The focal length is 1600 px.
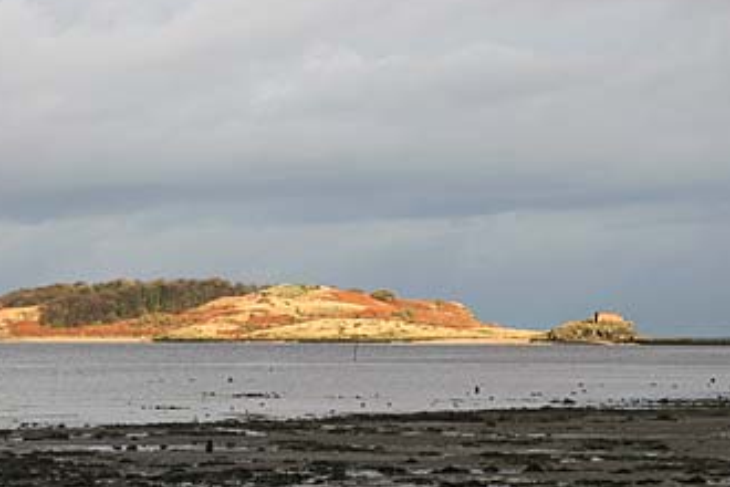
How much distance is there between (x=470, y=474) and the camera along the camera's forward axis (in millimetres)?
54911

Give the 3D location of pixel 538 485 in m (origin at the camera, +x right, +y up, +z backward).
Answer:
(5.52, -7.72, -51.09)

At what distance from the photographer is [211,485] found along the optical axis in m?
50.2

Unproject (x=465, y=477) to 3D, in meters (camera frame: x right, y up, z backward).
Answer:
(3.40, -7.89, -54.05)

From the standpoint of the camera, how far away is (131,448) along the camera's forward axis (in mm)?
65859

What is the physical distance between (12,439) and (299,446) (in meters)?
13.9

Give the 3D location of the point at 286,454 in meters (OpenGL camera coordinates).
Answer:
(-3.13, -8.47, -63.65)

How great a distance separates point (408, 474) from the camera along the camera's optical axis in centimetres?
5461

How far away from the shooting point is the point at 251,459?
61103mm

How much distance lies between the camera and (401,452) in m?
65.7

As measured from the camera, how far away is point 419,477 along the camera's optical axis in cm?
5373

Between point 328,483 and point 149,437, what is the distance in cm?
2380

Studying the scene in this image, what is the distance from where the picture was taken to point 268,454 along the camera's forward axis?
63434mm

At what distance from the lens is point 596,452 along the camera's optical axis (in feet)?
216

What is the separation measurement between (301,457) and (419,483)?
38.2 feet
